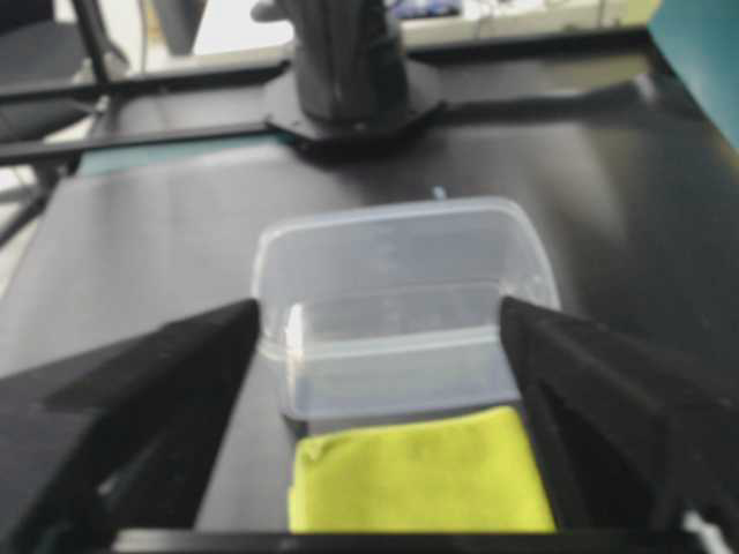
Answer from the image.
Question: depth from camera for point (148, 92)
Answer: 91.0 cm

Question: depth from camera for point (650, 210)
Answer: 63.9 cm

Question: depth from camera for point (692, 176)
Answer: 67.3 cm

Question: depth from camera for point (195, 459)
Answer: 12.5 cm

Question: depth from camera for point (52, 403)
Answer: 8.9 cm

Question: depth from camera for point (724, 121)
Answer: 74.2 cm

